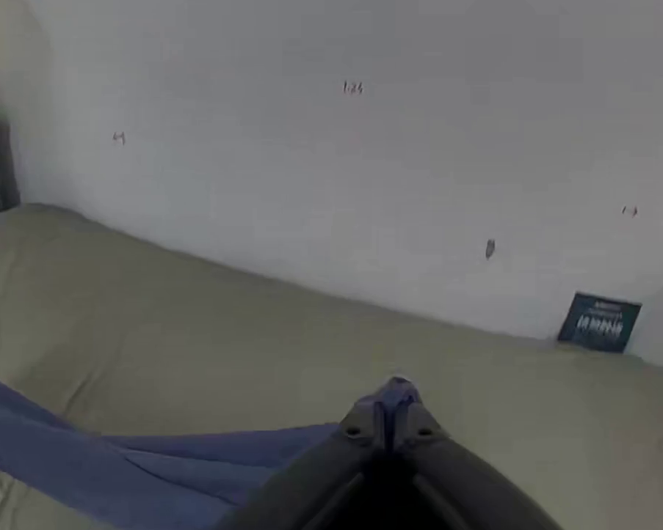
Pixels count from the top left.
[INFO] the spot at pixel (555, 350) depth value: 82.6 cm.
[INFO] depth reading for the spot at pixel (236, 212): 97.9 cm.
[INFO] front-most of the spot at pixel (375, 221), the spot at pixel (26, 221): The spot at pixel (375, 221).
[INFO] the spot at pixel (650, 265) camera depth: 72.7 cm.
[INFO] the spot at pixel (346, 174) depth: 85.0 cm.
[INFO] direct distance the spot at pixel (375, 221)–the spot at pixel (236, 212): 33.6 cm.
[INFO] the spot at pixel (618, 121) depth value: 62.3 cm.
